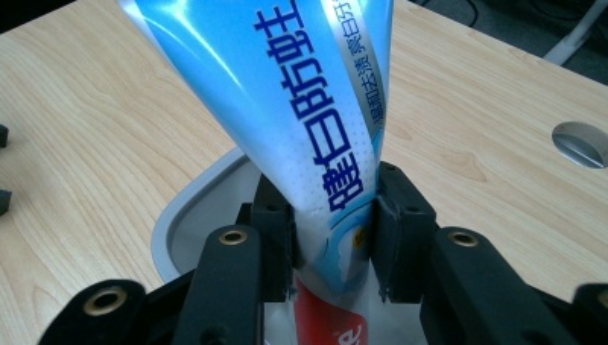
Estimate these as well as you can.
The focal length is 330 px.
Need the closer of the spot at (x=50, y=224) and the blue-and-white toothpaste tube @ (x=300, y=107) to the camera. blue-and-white toothpaste tube @ (x=300, y=107)
Of the spot at (x=581, y=198) and the spot at (x=2, y=63), which has the smaller depth? spot at (x=581, y=198)
How far away from the viewer does the spot at (x=348, y=312) sit, in cm? Just the number. 9.1
what depth is the spot at (x=265, y=213) at
Use cm. Just the number. 7.6
How long would a straight line from the blue-and-white toothpaste tube @ (x=300, y=107) to the spot at (x=336, y=96) be, in cm? Just the number. 0.8
If you stretched a string from the spot at (x=348, y=312) straight to the spot at (x=581, y=198), how long would it be, in cm? Just the number. 25.5
What's the distance from my viewpoint to the spot at (x=336, y=96), in cm? Just the number. 7.0
what depth is the spot at (x=570, y=151) at
Use cm. Just the number. 28.0
